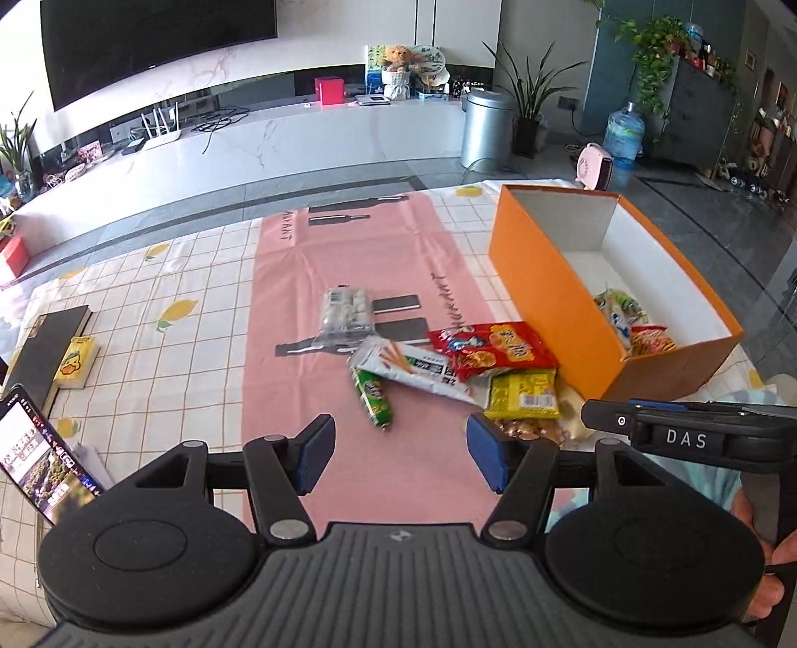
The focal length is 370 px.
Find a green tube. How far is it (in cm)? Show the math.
Location: (374, 396)
Edges: (361, 369), (389, 427)
Span in pixels = √((389 − 361)² + (427 − 369)²) = 64 px
Physical span ≈ 6.2 cm
Depth = focal length × physical span / span in pixels = 370 × 6.2 / 64 = 35.8 cm
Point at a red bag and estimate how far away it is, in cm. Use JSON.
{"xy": [491, 349], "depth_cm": 36.5}
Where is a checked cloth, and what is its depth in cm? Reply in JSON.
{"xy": [174, 278], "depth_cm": 47.3}
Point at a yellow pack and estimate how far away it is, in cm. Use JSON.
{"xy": [523, 396], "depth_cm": 32.4}
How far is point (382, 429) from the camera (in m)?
0.33
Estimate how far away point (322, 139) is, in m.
1.53
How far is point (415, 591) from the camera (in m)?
0.05
